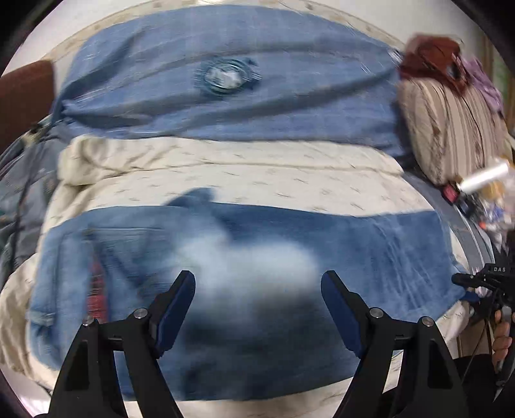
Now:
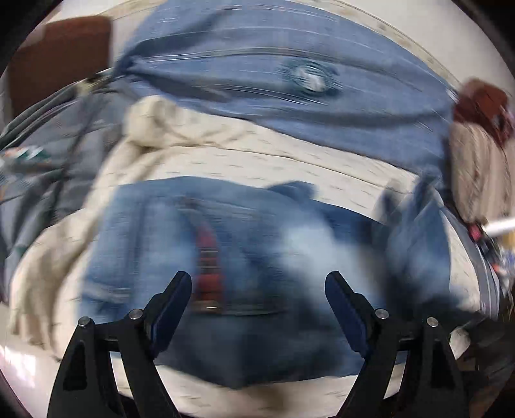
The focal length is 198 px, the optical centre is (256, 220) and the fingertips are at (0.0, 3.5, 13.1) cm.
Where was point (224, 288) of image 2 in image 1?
[108, 306]
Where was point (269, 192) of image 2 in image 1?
[163, 207]
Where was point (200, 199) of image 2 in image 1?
[97, 229]
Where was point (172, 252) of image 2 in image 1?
[75, 280]
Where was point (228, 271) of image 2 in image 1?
[113, 292]
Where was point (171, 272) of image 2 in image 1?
[74, 297]
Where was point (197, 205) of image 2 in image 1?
[94, 235]
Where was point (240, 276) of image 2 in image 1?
[123, 294]
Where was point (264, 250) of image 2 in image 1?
[149, 267]
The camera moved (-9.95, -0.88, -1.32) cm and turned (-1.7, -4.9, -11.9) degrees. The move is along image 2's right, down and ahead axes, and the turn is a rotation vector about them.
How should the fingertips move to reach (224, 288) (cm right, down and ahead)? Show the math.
Same point in image 1: (108, 306)
Lens distortion: too large to triangulate
Depth ≈ 14.2 cm
Right of the camera ≈ -2.5 cm
Down from the camera ≈ 5.1 cm
Offset = (right, down, depth) - fingertips = (-2.5, 5.1, 14.2) - (0.0, 3.5, 13.1) = (-2.5, 1.6, 1.1) cm
Between the fingers? no
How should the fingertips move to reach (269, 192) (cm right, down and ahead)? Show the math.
Same point in image 1: (163, 207)
Lens distortion: too large to triangulate
Depth ≈ 23.0 cm
Right of the camera = (x - centre x) * depth / focal length = (269 - 256) * 23.0 / 198 = 1.5 cm
Down from the camera = (y - centre y) * depth / focal length = (192 - 220) * 23.0 / 198 = -3.3 cm
Offset = (right, down, depth) - fingertips = (1.5, -3.3, 23.0) - (0.0, 3.5, 13.1) = (1.5, -6.8, 9.9) cm
Between the fingers? no
